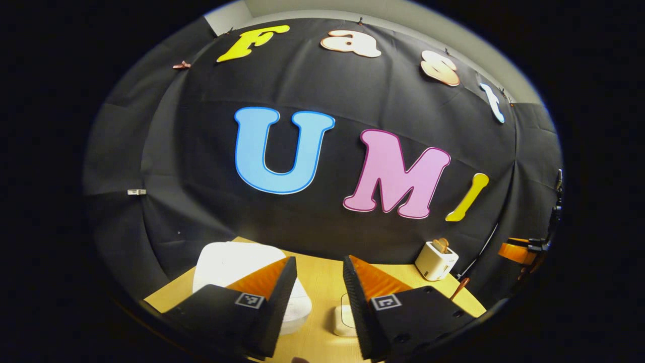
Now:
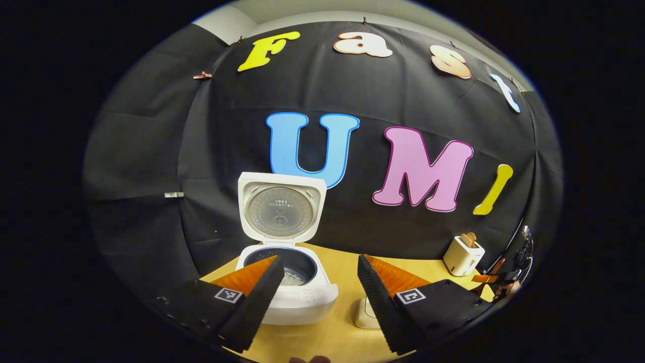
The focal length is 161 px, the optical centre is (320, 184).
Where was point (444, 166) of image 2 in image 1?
[419, 173]
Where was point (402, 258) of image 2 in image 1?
[372, 263]
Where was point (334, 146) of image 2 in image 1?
[305, 146]
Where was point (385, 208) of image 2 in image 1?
[355, 214]
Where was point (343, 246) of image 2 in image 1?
[311, 251]
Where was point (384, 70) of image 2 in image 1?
[369, 70]
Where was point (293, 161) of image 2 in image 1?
[260, 160]
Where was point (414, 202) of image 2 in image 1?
[386, 209]
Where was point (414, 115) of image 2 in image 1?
[394, 118]
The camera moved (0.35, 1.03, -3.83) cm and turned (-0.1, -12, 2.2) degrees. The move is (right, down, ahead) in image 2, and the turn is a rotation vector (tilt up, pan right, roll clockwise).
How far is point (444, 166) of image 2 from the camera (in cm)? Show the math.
Same point in image 1: (419, 173)
Lens distortion: too large to triangulate
Estimated depth ≈ 44.7 cm
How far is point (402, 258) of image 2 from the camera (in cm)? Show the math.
Same point in image 1: (372, 263)
Lens distortion: too large to triangulate
Estimated depth ≈ 63.6 cm
